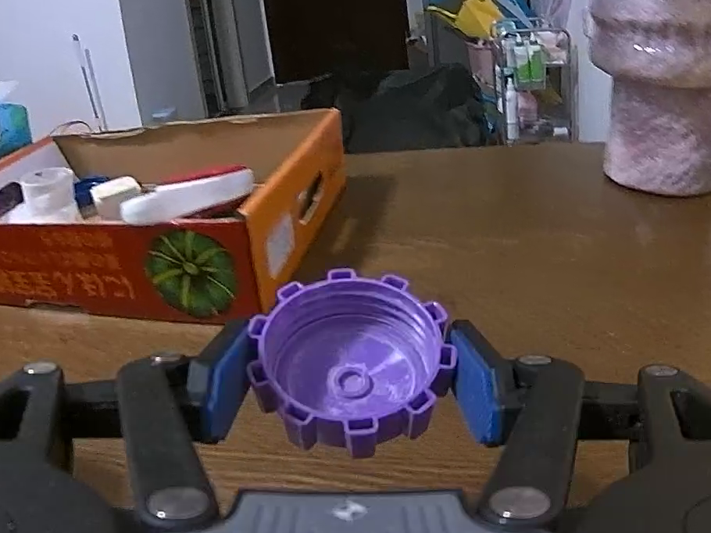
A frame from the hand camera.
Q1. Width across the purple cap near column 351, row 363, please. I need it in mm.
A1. 43 mm, roughly.

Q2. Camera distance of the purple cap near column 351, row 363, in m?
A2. 0.136 m, roughly.

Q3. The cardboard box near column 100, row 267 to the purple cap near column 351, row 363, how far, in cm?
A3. They're about 24.8 cm apart.

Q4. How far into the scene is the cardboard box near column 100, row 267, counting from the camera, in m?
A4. Roughly 0.331 m from the viewpoint.

